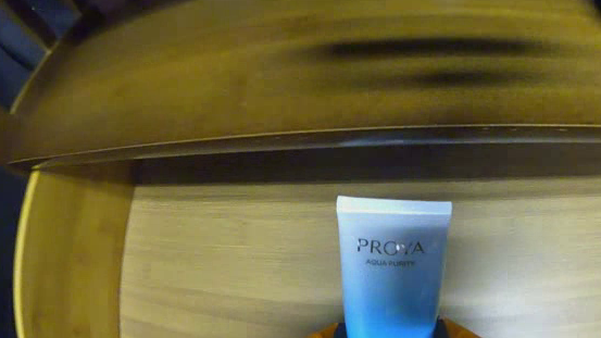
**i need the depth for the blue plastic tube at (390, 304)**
10 centimeters

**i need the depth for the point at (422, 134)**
11 centimeters

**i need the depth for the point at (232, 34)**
17 centimeters

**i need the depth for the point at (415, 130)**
11 centimeters

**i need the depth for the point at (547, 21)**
11 centimeters

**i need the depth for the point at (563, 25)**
11 centimeters

